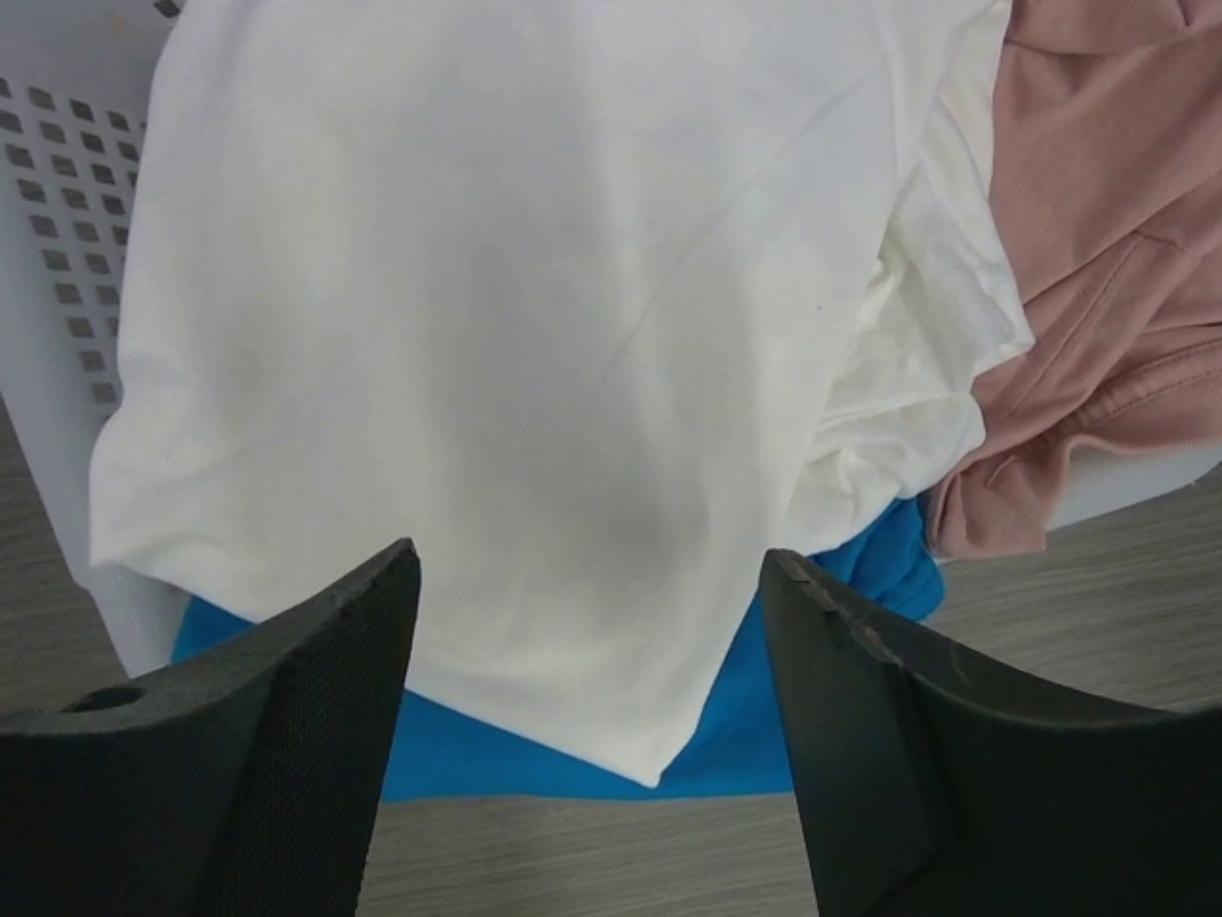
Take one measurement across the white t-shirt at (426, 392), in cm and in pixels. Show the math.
Physical span ≈ 20.7 cm
Edge pixels: (126, 392), (967, 392)
Span in the image = 967 - 126 = 841 px
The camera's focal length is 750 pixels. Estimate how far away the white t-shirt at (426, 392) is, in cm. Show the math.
Depth = focal length · physical span / span in the image = 750 · 20.7 / 841 = 18.5 cm
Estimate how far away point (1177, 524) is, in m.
0.324
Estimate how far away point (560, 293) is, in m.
0.176
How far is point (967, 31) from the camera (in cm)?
18.5
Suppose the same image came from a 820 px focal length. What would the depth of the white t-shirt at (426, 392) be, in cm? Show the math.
Depth = focal length · physical span / span in the image = 820 · 20.7 / 841 = 20.2 cm
